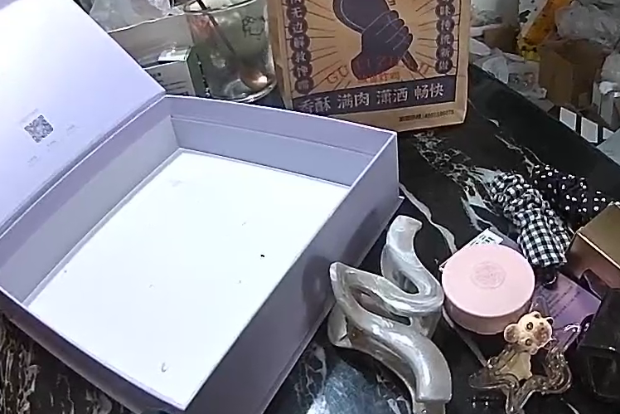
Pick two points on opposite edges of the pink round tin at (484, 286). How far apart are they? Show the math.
Actual size ~ 5.4 cm
Edges: (449, 319), (521, 254)
Size in pixels = sqrt((521 - 449)**2 + (319 - 254)**2) = 97 px
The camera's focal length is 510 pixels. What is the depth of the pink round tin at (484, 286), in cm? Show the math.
Depth = focal length * actual size / size in pixels = 510 * 5.4 / 97 = 28.4 cm
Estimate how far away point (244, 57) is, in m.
0.500
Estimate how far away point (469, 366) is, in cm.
27.3
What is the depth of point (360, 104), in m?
0.399
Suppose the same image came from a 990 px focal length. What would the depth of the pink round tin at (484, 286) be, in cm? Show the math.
Depth = focal length * actual size / size in pixels = 990 * 5.4 / 97 = 55.1 cm
